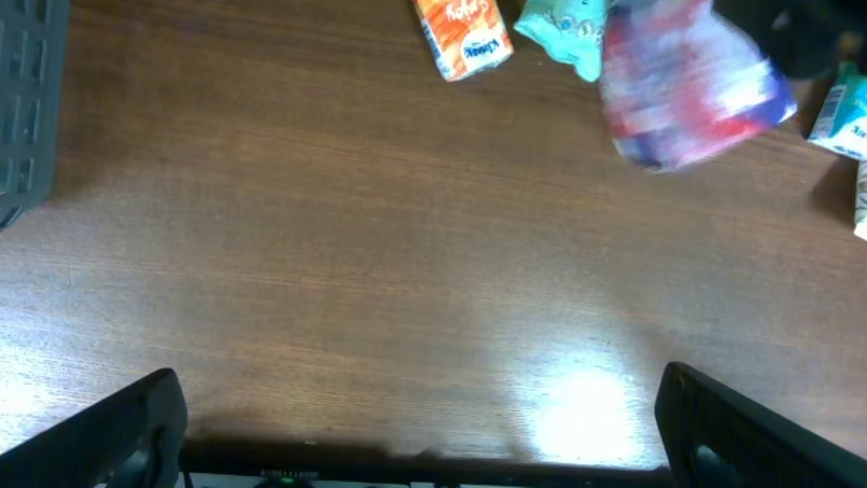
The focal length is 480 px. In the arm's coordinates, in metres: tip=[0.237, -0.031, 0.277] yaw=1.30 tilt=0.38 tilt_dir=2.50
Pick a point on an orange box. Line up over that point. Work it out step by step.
Orange box: at (454, 0)
Spot straight below the gripper: (369, 229)
Gap right in the image ≈ 0.060 m
Gap up in the image ≈ 0.168 m
Image right, in the arm's axes = (cos(yaw), sin(yaw)) = (cos(1.30), sin(1.30)) = (0.267, 0.964)
Image up, in the arm's axes = (-sin(yaw), cos(yaw)) = (-0.964, 0.267)
Move = gap right × image right + gap up × image up = 0.060 × (0.267, 0.964) + 0.168 × (-0.964, 0.267) = (-0.146, 0.103) m
Target = tip + move = (0.237, -0.031) + (-0.146, 0.103) = (0.091, 0.072) m
Length of the move = √((-0.146)² + 0.103²) = 0.179 m
Lined up before moving (within 0.02 m)? 0.179 ≥ 0.02, so no
